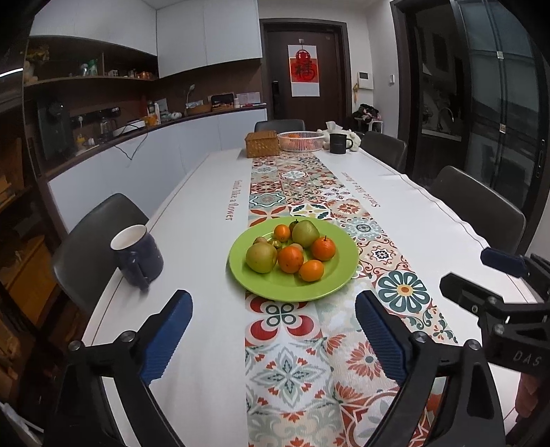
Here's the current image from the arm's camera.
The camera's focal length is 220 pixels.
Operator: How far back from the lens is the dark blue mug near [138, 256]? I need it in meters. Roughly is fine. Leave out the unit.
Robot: 0.31
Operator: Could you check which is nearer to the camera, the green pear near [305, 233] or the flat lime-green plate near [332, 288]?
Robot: flat lime-green plate
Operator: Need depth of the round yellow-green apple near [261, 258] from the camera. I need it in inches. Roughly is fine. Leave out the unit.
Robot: 13
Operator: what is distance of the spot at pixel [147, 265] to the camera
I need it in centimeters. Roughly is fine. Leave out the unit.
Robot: 32
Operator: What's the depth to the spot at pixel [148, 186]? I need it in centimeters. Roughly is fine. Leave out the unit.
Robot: 131
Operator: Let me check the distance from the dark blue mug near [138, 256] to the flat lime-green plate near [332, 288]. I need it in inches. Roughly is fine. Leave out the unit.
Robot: 12
